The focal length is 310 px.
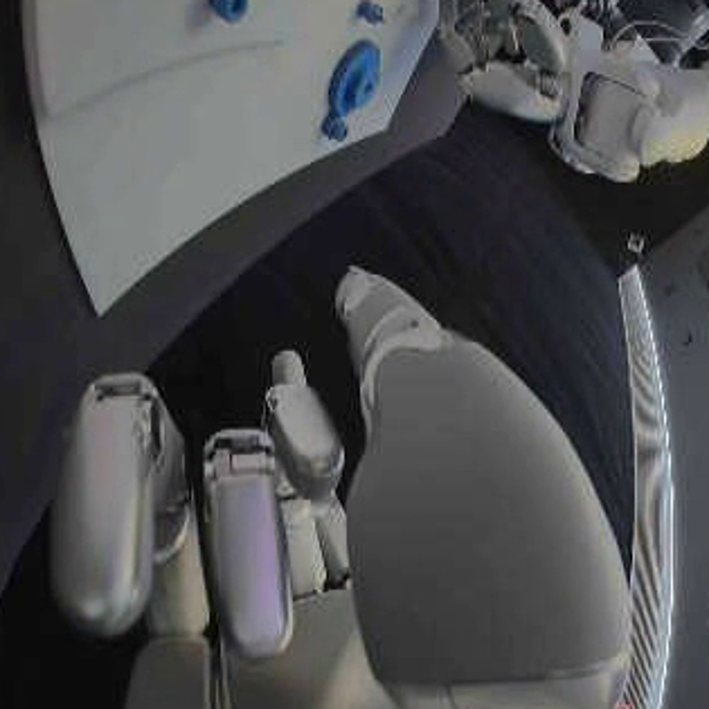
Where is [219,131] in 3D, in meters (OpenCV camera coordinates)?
(-0.085, -0.115, 0.166)

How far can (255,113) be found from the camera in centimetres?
18.2

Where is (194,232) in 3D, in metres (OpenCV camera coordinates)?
(-0.121, -0.077, 0.209)

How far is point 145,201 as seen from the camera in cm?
14.8

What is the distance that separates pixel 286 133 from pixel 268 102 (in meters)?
0.044

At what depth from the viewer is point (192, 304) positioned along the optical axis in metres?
0.270

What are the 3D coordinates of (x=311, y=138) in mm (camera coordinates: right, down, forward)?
(-41, -164, 263)

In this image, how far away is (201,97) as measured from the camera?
5.33 inches

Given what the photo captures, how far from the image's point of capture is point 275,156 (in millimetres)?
238

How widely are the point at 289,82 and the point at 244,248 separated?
0.476 ft

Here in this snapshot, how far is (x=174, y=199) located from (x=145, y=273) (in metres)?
0.047

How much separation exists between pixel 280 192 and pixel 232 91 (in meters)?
0.137

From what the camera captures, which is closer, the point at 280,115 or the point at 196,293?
the point at 280,115

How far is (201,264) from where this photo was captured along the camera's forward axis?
0.802ft

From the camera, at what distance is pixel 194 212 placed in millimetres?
196

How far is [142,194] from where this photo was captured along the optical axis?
143 mm

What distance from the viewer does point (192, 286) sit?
252mm

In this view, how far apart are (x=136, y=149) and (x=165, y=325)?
0.150m

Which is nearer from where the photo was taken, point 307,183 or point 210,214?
point 210,214

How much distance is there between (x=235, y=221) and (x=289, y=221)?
0.103m

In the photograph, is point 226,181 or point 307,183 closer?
point 226,181
